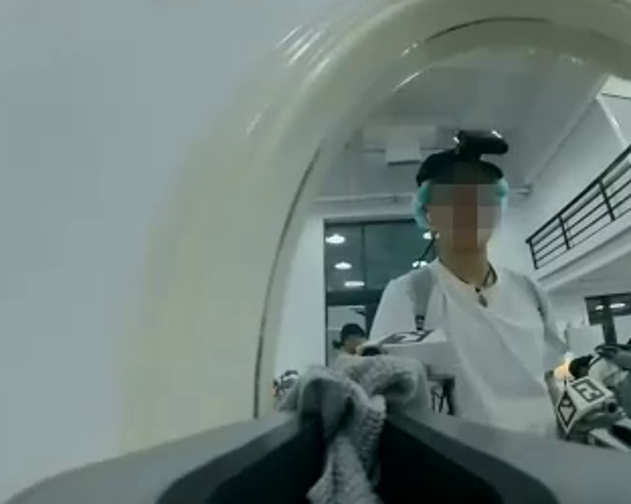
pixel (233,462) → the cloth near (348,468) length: 0.037 meters.
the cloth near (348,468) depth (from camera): 0.074 meters.
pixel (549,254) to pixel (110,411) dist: 6.485 meters.
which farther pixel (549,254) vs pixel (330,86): Pixel (549,254).
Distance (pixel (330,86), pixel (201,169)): 0.079 meters.
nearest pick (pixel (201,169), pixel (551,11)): Pixel (201,169).
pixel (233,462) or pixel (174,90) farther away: Pixel (174,90).
